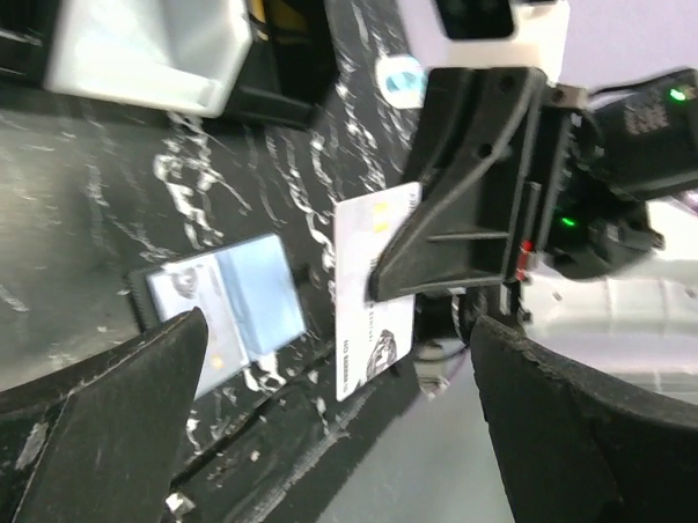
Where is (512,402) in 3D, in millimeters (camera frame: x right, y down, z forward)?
(37, 32, 104)

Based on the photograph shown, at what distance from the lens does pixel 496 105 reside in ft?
0.663

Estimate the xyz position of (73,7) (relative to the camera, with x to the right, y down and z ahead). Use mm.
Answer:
(-145, -134, 233)

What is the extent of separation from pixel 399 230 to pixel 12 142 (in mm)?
237

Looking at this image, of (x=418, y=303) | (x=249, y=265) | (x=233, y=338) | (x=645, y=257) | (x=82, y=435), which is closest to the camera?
(x=82, y=435)

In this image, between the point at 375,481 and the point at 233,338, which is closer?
the point at 233,338

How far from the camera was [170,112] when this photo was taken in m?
0.350

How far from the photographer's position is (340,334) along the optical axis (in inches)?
6.99

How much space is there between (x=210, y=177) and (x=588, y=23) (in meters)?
0.585

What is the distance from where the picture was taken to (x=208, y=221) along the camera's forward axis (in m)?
0.367

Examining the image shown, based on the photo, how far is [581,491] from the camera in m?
0.074

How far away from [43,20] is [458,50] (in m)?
0.218

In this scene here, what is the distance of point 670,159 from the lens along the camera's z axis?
222 mm

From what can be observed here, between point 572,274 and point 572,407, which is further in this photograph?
point 572,274

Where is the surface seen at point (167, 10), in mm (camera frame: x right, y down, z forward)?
(-143, -197, 350)

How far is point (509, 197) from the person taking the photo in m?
0.211

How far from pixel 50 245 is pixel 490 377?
26.8cm

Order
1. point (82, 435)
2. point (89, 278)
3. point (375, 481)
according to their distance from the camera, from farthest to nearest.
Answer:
point (375, 481), point (89, 278), point (82, 435)

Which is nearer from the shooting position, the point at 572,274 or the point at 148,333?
the point at 148,333

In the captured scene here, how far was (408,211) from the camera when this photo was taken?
0.630ft

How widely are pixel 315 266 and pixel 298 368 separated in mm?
104

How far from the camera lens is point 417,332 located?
59.8cm

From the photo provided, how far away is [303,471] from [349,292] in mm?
300
